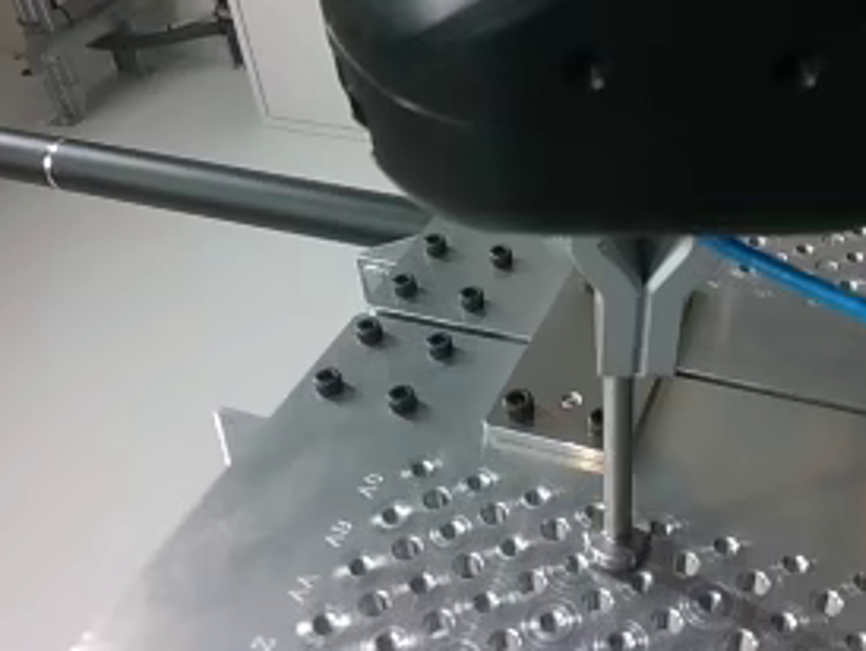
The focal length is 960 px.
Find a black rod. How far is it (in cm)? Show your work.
Location: (229, 194)
Opposite edges: (149, 205), (158, 155)
Size in pixels = sqrt((158 - 149)**2 + (205 - 155)**2) = 51 px
True size ~ 2.8 cm
Distance from the camera = focal length * true size / size in pixels = 960 * 2.8 / 51 = 52.7 cm
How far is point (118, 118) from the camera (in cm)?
199.9
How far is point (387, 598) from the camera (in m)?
0.274
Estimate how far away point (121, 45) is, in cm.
208.3
